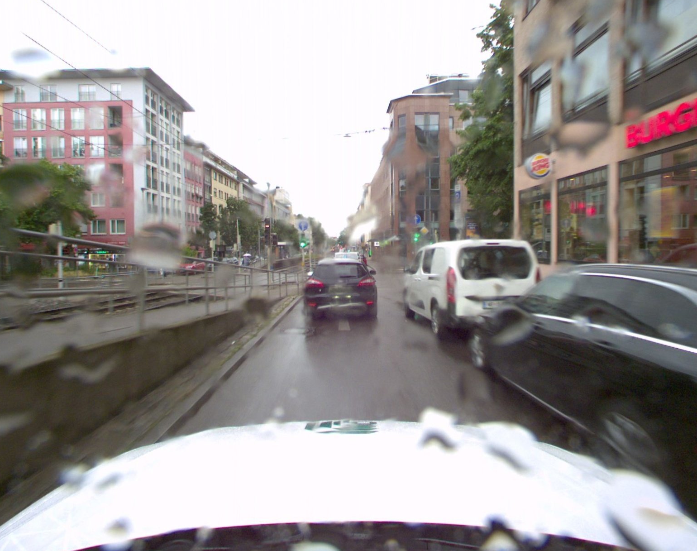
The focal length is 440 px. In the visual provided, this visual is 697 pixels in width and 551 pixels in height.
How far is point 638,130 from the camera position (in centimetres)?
807

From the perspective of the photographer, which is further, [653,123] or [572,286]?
[653,123]

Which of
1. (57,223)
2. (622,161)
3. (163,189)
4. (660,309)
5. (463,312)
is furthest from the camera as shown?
(163,189)

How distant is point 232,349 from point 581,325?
4.94m

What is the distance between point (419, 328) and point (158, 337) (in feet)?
18.5

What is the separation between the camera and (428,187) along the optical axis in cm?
4536

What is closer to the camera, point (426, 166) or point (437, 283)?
point (437, 283)

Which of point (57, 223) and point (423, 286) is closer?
point (423, 286)

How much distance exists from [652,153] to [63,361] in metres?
9.18

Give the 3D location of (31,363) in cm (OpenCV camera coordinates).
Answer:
(-209, 57, 285)

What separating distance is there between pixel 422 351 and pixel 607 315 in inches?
161

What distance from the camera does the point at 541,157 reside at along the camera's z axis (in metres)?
11.4

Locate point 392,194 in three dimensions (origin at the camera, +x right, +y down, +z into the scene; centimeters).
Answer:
(476, -913, 4979)

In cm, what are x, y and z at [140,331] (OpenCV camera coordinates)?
(-222, 58, 459)

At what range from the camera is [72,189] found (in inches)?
1439

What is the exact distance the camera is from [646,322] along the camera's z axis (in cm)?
279

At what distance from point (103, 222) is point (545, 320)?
50563mm

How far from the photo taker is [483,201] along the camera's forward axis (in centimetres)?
4074

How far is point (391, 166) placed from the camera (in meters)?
49.6

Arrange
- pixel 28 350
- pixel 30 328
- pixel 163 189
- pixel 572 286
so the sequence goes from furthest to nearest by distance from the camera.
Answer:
pixel 163 189 → pixel 30 328 → pixel 572 286 → pixel 28 350

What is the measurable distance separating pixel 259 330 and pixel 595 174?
9.35 meters

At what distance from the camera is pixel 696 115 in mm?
6731

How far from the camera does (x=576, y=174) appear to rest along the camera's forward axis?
10495 millimetres
